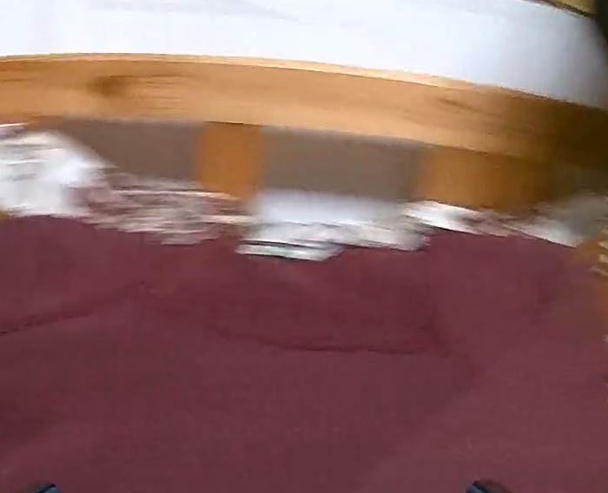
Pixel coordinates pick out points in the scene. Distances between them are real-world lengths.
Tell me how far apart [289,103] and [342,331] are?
0.781 ft

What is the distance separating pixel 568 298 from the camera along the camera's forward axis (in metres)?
0.361

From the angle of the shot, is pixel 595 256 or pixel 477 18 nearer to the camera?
pixel 595 256

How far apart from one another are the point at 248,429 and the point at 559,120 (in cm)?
38.0

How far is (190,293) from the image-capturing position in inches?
15.74

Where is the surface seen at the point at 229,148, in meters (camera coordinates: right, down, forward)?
(-0.062, -0.084, 0.551)

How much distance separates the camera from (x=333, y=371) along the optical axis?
1.142 ft

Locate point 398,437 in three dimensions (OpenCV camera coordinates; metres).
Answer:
(0.048, 0.094, 0.312)

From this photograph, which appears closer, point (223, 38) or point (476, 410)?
point (476, 410)

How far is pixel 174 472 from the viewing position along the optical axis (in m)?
0.295

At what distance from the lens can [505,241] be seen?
41.4cm

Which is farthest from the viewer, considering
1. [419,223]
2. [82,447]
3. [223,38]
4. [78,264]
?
[223,38]

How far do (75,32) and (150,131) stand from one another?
0.146 m

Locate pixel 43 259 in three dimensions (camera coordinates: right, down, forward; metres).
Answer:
(-0.175, 0.005, 0.416)

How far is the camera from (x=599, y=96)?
572 mm

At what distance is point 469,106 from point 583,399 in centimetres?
29.1

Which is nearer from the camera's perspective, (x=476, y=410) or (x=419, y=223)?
(x=476, y=410)

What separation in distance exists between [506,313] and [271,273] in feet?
0.487

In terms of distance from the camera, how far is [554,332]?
1.142ft

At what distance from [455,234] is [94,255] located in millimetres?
246

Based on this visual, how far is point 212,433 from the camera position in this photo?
0.315m

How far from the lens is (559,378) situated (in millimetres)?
323

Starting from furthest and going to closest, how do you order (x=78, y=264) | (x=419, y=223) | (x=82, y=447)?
(x=419, y=223) → (x=78, y=264) → (x=82, y=447)
